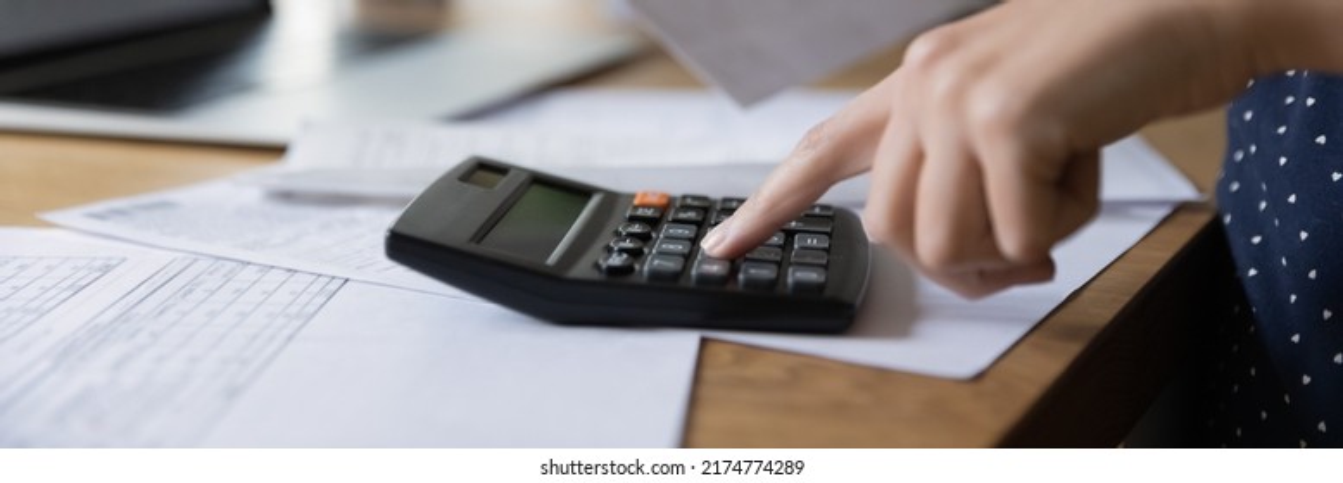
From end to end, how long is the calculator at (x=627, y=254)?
15.5 cm
